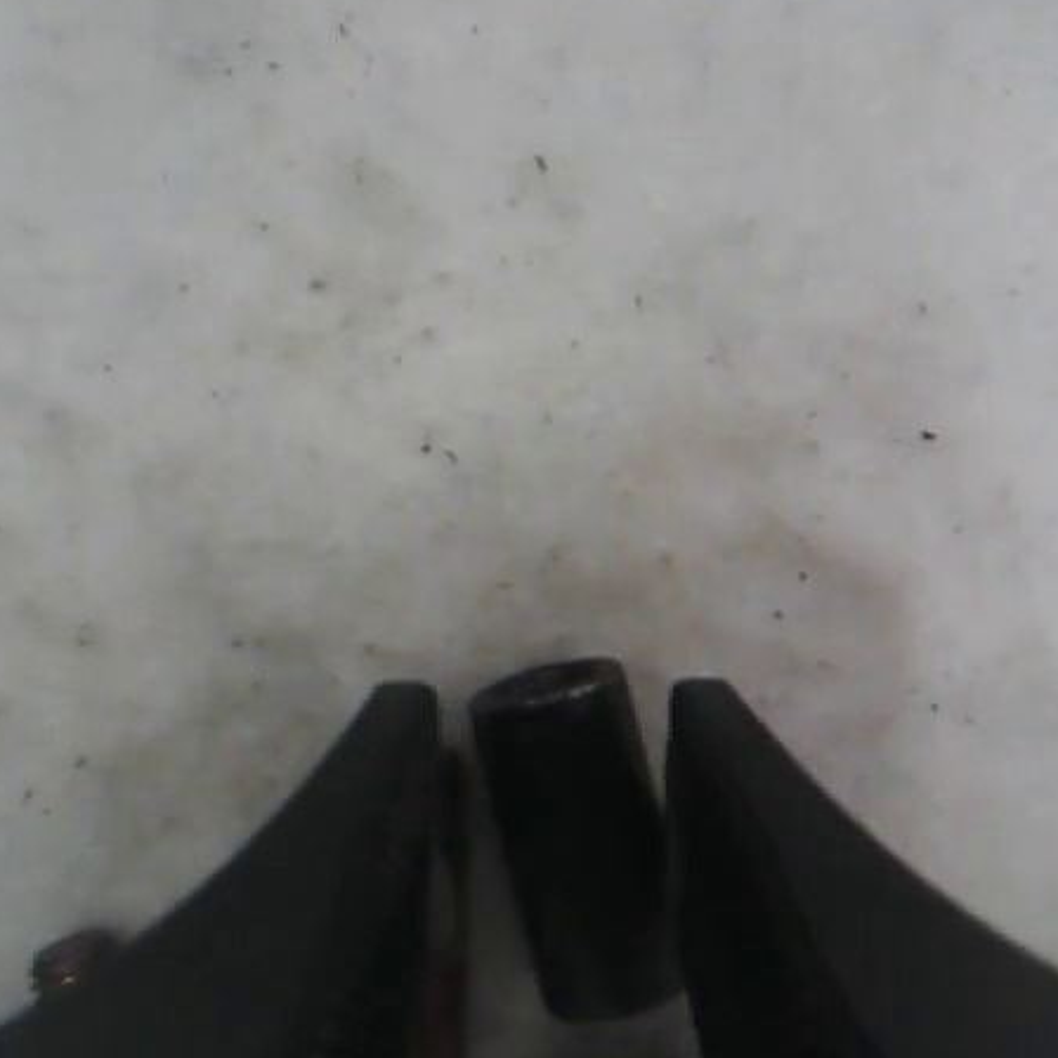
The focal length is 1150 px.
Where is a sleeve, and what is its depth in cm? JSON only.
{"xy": [572, 863], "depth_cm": 11.5}
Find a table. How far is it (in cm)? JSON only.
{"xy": [506, 284], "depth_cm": 13.0}
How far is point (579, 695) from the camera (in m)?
0.114
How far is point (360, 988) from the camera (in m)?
0.076
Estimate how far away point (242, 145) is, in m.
0.128
